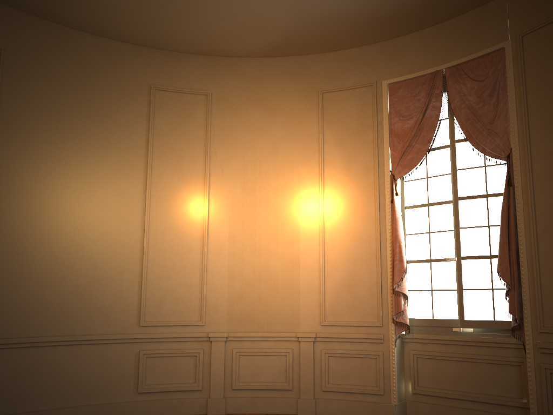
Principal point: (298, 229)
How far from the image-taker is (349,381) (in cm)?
525

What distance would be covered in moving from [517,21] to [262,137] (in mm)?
2965

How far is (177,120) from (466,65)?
3.33 meters

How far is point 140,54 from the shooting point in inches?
225

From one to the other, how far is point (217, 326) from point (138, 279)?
1.04 m

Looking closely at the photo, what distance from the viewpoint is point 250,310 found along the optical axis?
5543 millimetres

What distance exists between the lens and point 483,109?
484cm

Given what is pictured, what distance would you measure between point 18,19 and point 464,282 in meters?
5.36

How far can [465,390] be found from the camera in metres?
4.85

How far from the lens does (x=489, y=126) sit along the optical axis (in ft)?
15.6

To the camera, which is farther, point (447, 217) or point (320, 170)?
point (320, 170)

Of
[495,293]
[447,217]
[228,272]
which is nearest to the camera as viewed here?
[495,293]

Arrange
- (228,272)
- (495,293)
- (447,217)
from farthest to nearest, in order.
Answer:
(228,272) > (447,217) > (495,293)

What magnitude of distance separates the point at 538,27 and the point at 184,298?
454 centimetres

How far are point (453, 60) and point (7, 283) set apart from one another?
509 cm

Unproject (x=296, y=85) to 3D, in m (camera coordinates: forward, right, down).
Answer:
(5.91, -0.02, -1.78)

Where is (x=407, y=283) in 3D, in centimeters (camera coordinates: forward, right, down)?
(537, 123, 61)

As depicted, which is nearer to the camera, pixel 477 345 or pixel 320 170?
pixel 477 345

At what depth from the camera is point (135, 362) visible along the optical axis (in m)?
5.23

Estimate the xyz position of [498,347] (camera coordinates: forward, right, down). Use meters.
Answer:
(4.69, 1.96, 1.15)

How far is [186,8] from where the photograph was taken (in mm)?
5008

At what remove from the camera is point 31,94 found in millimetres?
5013

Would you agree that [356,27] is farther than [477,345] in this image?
Yes
